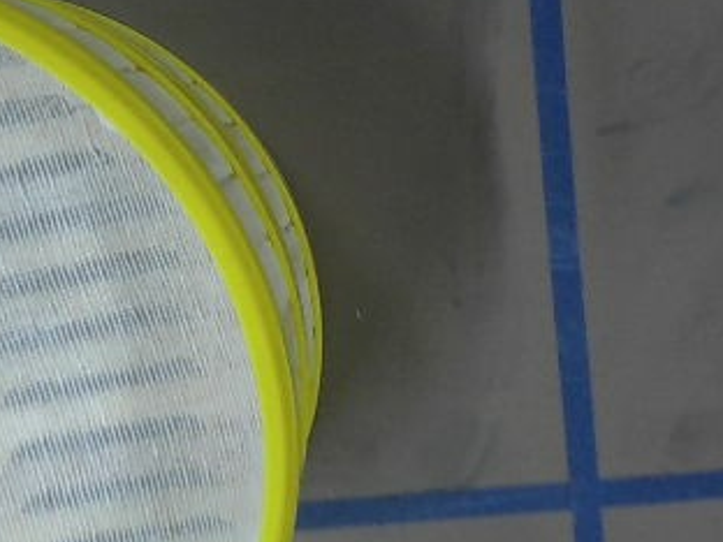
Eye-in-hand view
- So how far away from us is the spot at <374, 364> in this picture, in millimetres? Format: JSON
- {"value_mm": 357}
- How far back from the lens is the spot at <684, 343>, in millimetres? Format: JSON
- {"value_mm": 354}
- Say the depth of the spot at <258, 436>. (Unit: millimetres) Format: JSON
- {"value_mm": 265}
